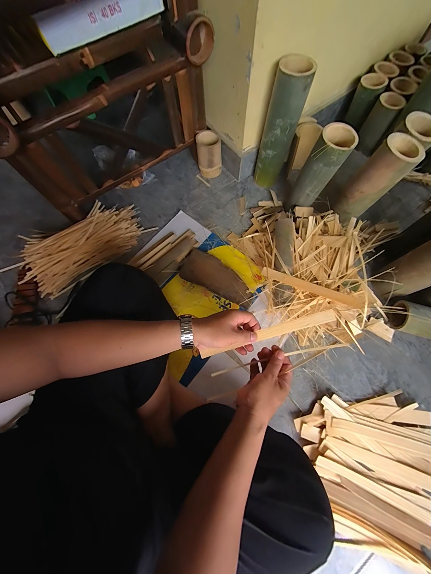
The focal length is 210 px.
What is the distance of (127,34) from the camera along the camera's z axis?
506 mm

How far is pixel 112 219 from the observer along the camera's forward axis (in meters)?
0.693

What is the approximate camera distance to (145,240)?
2.383 feet

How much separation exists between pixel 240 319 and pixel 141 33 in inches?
29.01

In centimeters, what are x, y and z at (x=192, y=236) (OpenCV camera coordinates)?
(-7.8, -17.2, 71.3)

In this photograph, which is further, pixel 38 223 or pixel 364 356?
pixel 38 223

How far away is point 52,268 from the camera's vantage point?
0.662 m

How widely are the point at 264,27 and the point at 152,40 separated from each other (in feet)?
0.970

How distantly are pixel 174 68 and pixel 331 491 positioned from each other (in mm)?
1108

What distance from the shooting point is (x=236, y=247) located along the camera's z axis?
2.330ft

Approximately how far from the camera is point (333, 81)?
0.741 m

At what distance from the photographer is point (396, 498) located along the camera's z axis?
488 mm

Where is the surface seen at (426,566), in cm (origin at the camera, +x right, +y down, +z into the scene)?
(43.5, 57.7, 43.4)

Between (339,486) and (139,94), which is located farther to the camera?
(139,94)

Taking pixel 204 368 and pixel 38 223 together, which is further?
pixel 38 223

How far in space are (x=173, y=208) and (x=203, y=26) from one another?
1.468 ft

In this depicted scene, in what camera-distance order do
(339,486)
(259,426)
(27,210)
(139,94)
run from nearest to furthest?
(259,426)
(339,486)
(139,94)
(27,210)

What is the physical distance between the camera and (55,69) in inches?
19.48

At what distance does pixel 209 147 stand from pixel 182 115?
0.386 ft

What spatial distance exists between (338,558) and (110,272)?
0.807 meters

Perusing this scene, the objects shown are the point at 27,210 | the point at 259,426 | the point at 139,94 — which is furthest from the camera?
the point at 27,210

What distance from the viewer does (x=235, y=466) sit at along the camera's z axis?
1.028ft

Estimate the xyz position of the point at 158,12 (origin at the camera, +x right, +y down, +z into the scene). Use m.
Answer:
(-0.135, -0.654, 0.501)
